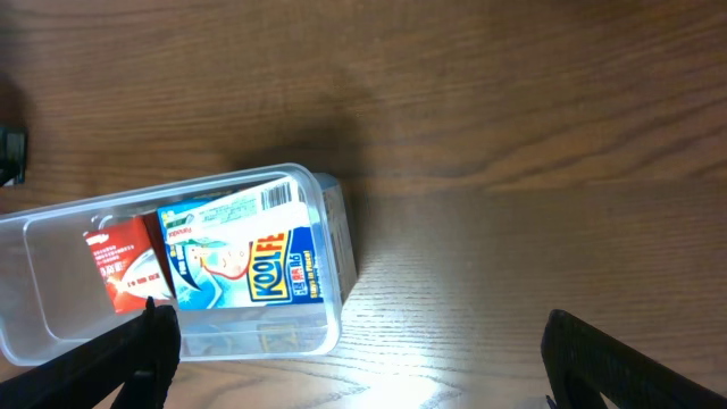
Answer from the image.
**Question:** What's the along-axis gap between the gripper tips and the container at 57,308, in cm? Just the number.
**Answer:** 20.9

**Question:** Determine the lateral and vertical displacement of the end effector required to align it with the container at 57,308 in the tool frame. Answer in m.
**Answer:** 0.299 left, 0.172 down

